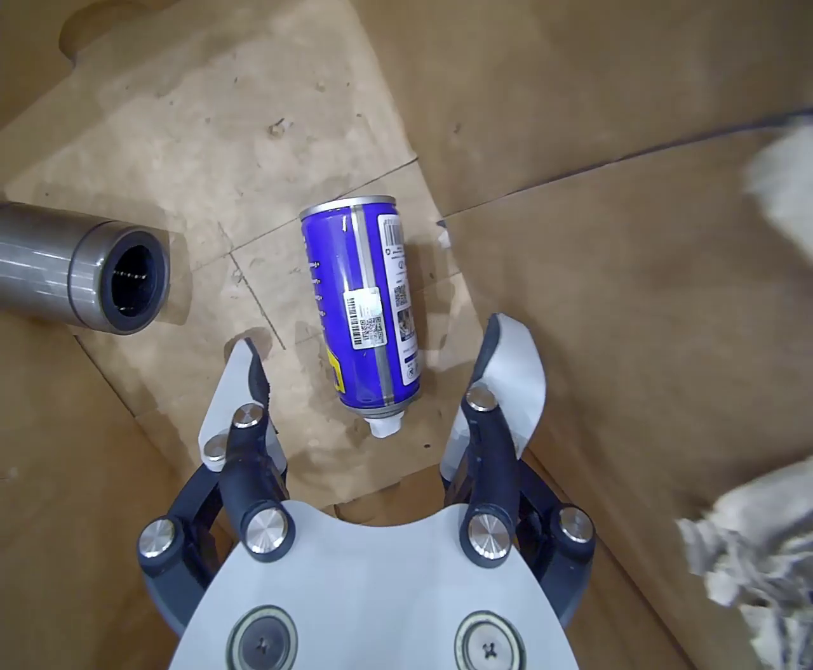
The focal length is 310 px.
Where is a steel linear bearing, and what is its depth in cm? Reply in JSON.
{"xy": [82, 275], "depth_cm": 11.8}
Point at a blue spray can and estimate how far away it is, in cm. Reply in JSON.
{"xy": [364, 306], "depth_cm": 11.7}
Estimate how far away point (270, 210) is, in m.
0.157
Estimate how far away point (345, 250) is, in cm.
11.3
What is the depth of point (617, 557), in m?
0.112
